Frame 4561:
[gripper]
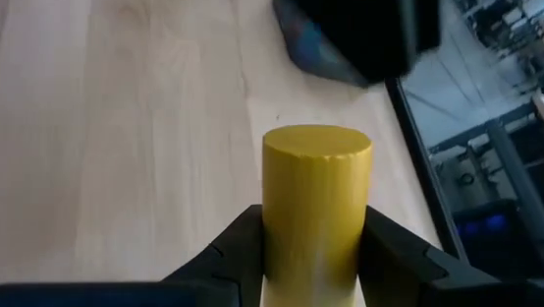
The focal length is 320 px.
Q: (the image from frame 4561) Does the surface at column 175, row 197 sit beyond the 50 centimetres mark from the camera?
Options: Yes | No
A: No
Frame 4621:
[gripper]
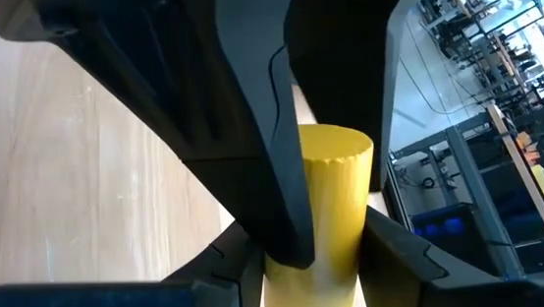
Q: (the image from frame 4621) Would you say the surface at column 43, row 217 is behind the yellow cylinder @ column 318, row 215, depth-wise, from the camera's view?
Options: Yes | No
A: Yes
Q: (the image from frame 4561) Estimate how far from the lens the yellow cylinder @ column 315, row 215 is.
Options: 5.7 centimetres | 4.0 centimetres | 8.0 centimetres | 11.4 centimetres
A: 8.0 centimetres
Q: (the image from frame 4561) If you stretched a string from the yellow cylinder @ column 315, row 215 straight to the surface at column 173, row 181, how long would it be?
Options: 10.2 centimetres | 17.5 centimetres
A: 17.5 centimetres
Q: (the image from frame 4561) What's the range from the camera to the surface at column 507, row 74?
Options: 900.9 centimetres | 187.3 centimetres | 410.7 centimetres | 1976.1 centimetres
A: 410.7 centimetres
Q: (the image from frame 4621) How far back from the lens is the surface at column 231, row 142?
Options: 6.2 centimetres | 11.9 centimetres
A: 6.2 centimetres
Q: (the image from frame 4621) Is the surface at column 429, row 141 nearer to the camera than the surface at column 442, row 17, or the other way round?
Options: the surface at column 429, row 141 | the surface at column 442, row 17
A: the surface at column 429, row 141
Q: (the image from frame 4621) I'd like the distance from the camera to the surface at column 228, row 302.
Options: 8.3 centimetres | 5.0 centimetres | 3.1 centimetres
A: 5.0 centimetres
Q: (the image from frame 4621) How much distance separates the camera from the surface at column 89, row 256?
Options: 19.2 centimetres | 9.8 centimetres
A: 19.2 centimetres
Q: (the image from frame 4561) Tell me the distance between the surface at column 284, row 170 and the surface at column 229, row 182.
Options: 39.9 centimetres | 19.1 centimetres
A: 19.1 centimetres
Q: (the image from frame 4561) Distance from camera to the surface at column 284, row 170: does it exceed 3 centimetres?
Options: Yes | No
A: Yes
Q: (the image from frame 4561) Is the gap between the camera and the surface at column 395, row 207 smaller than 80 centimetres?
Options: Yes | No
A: Yes
